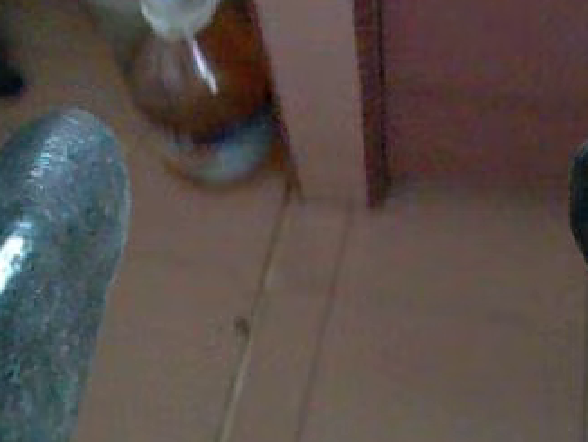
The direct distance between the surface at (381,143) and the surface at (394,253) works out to 0.15 metres.
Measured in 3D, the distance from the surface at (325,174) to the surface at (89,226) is 0.74 metres.
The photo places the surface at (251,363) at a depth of 0.84 metres.
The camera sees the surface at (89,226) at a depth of 0.08 metres.
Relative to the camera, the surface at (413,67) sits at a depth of 0.66 metres.
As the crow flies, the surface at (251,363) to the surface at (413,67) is 0.38 metres.
